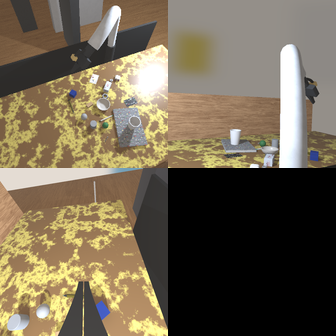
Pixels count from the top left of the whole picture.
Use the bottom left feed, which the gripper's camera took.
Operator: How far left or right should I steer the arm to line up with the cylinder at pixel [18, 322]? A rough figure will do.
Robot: Roughly 8 inches left.
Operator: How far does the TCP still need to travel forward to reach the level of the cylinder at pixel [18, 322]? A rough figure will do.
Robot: 7 inches in the pointing direction.
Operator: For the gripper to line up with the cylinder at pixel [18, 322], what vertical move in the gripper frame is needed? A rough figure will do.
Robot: Jog 9 inches down.
